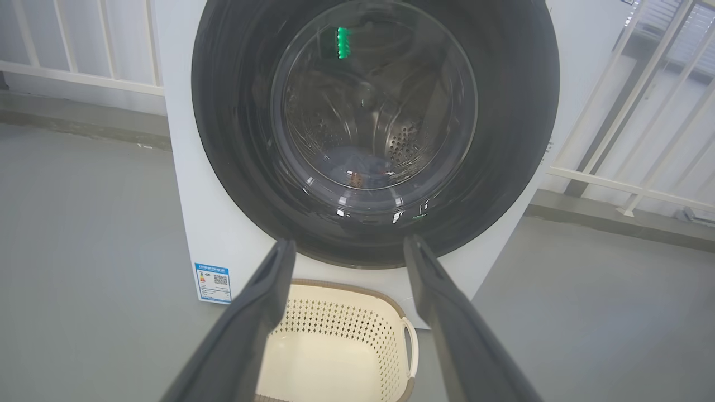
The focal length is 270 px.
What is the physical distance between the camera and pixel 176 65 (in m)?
0.351

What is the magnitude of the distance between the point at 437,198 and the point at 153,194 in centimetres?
84.8

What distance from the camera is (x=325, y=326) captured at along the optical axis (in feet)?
1.813

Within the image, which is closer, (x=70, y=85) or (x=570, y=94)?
(x=570, y=94)

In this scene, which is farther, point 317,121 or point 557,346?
point 557,346

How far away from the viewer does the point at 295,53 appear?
35.5cm

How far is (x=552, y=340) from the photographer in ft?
2.140

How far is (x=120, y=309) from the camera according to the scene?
525mm

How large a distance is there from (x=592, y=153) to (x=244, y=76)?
1581 millimetres

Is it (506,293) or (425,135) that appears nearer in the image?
(425,135)

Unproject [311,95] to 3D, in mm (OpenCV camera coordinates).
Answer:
(-65, -142, 391)

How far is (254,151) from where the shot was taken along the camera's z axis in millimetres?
392

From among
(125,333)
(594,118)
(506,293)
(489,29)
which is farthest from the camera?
(594,118)

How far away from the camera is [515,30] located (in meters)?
0.307

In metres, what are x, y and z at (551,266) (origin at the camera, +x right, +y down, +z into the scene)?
(0.673, 0.251, 0.939)

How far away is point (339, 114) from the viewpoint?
0.408m

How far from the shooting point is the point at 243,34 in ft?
1.034

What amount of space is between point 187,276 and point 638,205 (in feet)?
6.680

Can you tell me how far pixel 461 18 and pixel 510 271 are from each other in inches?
31.89

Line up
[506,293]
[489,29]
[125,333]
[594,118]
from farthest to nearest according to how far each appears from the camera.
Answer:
[594,118]
[506,293]
[125,333]
[489,29]

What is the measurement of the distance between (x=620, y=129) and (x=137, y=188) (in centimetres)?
195.8

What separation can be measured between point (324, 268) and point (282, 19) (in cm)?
39.6

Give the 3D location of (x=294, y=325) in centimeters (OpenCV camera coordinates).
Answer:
(-12.6, 26.2, 54.6)
